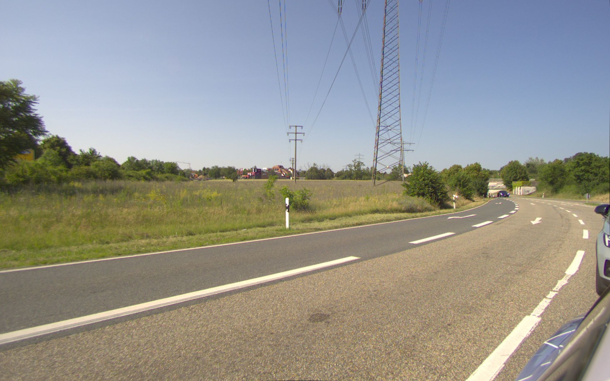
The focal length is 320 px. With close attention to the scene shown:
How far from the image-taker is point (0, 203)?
16.9 metres

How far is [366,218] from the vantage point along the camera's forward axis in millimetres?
14606

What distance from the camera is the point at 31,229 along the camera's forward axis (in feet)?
28.5

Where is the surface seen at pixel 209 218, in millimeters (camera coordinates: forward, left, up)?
(13232, 3818, -1291)

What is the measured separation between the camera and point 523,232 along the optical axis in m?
11.0

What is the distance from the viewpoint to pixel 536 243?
8.71m

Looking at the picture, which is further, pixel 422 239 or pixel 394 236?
pixel 394 236

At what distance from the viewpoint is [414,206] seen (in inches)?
910

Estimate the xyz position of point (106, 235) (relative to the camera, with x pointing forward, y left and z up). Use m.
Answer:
(9.13, 5.62, -1.36)

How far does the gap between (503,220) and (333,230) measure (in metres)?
9.84

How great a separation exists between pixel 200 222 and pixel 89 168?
155ft

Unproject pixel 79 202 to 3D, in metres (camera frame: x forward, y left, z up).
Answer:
(19.07, 13.40, -0.90)

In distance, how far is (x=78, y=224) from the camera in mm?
10440

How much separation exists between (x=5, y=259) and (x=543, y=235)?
1430 centimetres

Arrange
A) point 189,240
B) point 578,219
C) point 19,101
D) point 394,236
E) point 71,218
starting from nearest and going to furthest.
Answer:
1. point 189,240
2. point 394,236
3. point 71,218
4. point 578,219
5. point 19,101

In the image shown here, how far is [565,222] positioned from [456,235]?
29.4 feet

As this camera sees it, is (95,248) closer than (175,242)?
Yes

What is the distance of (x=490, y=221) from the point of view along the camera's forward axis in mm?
14809

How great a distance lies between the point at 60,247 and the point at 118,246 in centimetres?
144

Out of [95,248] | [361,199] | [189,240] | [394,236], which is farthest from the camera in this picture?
[361,199]

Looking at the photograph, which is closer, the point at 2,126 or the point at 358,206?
the point at 358,206

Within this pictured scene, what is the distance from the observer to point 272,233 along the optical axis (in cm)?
1007

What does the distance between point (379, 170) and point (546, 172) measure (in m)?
49.0
